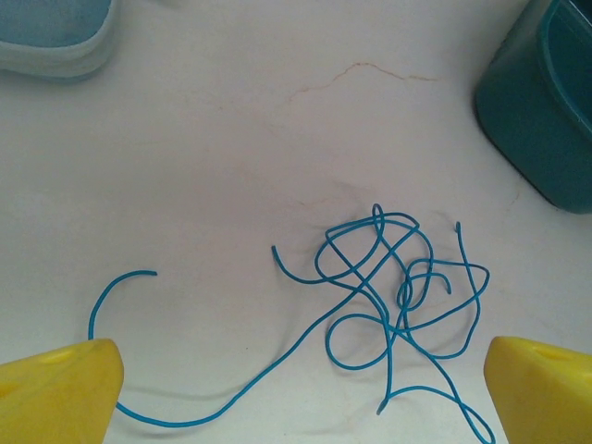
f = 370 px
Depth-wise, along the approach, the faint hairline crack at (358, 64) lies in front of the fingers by 20 cm.
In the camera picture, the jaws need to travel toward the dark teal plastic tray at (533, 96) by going up.
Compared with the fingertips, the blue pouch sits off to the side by 10 cm left.
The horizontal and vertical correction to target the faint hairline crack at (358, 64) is 4 cm right and 6 cm up.
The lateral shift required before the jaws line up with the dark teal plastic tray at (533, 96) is 15 cm right.
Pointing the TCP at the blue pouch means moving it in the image up.
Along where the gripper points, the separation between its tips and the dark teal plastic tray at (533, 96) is 17 cm.
